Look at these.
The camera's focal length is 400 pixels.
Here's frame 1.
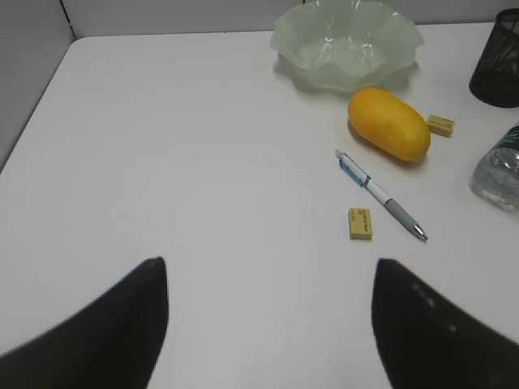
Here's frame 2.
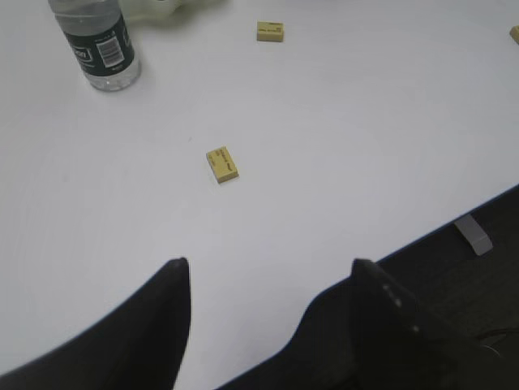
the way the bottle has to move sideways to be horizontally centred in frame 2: right.
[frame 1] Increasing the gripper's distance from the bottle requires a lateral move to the left.
